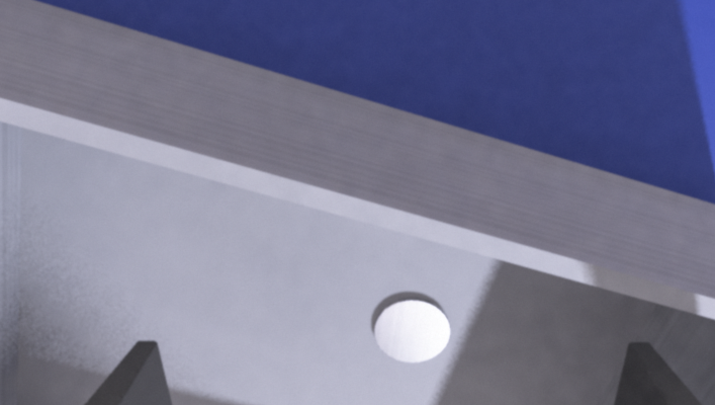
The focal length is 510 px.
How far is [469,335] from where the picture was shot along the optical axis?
0.16 meters

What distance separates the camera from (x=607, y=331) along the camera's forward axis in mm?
160

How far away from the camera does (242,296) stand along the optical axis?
16.4 centimetres

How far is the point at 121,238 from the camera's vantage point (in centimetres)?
15.8

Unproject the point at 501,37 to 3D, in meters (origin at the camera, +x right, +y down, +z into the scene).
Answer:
(0.037, -0.043, 0.131)

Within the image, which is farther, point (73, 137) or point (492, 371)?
point (492, 371)

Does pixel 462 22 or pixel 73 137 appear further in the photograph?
pixel 462 22

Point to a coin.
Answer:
(412,329)

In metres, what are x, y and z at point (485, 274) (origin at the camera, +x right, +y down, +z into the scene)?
(0.040, 0.022, 0.155)

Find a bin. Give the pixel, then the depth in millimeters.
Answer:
[311,278], 160 millimeters

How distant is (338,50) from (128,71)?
2.09 inches

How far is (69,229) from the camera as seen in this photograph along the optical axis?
15.8cm

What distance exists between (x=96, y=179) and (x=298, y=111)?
76 millimetres

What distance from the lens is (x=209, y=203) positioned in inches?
5.97

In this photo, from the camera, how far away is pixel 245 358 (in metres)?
0.17

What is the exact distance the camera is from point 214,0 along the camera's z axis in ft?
0.43

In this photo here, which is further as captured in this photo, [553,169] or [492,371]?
[492,371]

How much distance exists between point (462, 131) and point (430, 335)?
67mm

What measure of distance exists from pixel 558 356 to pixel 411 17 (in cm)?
11.7
